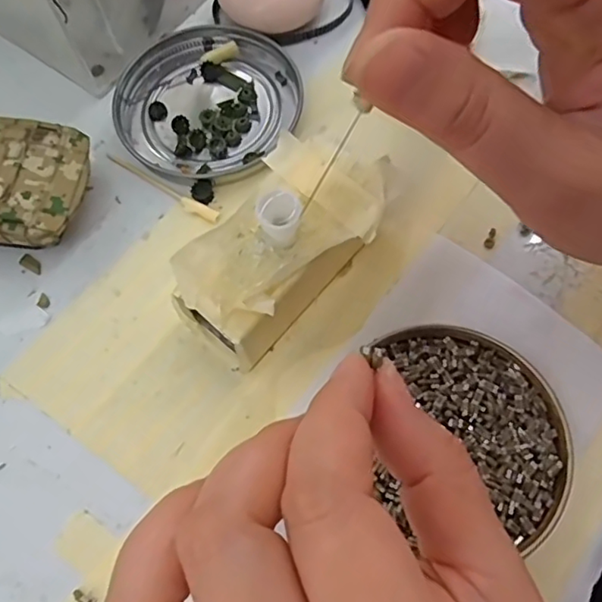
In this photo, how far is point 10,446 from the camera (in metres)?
0.211

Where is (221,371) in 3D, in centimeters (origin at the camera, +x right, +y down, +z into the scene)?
(-2.9, 2.6, 21.8)

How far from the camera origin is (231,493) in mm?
116

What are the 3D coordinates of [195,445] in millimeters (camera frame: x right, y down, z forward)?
(-37, 50, 208)

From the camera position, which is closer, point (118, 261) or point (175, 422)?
point (175, 422)

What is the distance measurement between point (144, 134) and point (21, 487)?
0.150 meters

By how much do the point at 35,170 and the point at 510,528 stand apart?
0.211 metres

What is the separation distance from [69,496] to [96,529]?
1.5 centimetres

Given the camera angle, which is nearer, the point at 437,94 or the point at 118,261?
the point at 437,94

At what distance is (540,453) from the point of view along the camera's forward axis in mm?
194

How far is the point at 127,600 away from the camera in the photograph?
0.367 ft

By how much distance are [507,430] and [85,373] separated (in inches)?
5.92

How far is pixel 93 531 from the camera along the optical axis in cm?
19.9

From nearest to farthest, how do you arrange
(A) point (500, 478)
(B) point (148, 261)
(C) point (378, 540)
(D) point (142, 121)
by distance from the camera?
1. (C) point (378, 540)
2. (A) point (500, 478)
3. (B) point (148, 261)
4. (D) point (142, 121)

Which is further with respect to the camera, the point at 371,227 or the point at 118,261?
the point at 118,261

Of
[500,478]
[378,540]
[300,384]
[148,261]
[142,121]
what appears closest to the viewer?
[378,540]

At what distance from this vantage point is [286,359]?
21.8 cm

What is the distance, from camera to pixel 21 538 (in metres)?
0.199

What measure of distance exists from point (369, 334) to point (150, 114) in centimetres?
13.8

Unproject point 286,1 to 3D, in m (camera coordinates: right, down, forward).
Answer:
(-0.006, -0.131, 0.261)

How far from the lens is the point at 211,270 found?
194 mm

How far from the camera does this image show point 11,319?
0.229 metres
